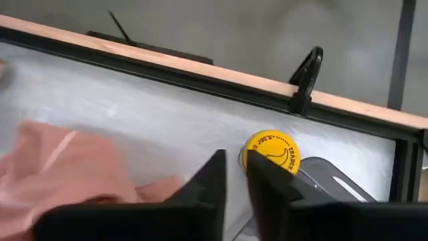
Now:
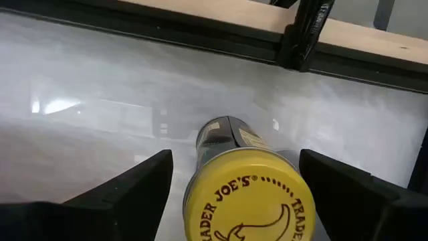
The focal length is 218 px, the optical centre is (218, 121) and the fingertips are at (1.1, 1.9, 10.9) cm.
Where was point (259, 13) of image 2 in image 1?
[279, 86]
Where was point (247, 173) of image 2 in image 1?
[270, 134]
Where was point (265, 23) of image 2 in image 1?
[282, 91]
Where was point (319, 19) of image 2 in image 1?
[308, 88]
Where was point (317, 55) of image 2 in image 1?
[312, 109]
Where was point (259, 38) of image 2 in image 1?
[279, 98]
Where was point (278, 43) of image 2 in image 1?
[289, 101]
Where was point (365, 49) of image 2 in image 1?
[342, 108]
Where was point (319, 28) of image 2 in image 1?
[309, 92]
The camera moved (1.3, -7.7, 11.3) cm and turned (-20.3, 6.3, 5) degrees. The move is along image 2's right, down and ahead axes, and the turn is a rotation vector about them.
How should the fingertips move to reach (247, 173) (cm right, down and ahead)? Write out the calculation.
Same point in image 1: (270, 134)
Lens distortion: small
Corrected for the turn = (270, 134) rotated by (20.3, -6.3, -5) degrees = (244, 52)
Disparity in y = 52 - 173 = -121 px
Pixels from centre = 52 - 121 = -69 px
Depth = (focal length · move down - pixels from centre · move ahead) / disparity = (218 · (-7.7) - (-69) · 11.3) / (-121) = (-1678.6 - (-779.7)) / (-121) = -898.9 / (-121) = 7.4 cm
Right of the camera = (x - centre x) · depth / focal length = (247 - 218) · 7.4 / 218 = 1.0 cm
Down from the camera = (y - centre y) · depth / focal length = (173 - 121) · 7.4 / 218 = 1.8 cm
From the fingertips = (right, down, depth) - fingertips = (1.0, 1.8, 7.4) - (1.1, 1.9, 10.9) = (-0.1, -0.1, -3.5) cm
Between the fingers? maybe
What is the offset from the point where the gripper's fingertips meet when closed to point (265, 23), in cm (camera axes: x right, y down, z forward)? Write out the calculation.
Same point in image 1: (282, 91)
Lens distortion: small, but the parallax is too slight for a reliable depth
Estimated depth ≈ 16.0 cm
Right of the camera = (x - centre x) · depth / focal length = (265 - 218) · 16.0 / 218 = 3.4 cm
Down from the camera = (y - centre y) · depth / focal length = (23 - 121) · 16.0 / 218 = -7.2 cm
From the fingertips = (right, down, depth) - fingertips = (3.4, -7.2, 16.0) - (1.1, 1.9, 10.9) = (2.3, -9.1, 5.1) cm
Between the fingers? no
